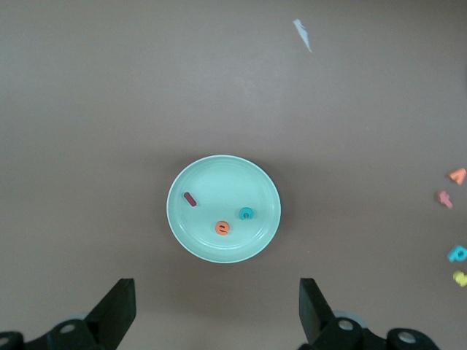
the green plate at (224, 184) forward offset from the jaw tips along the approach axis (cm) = 34.0
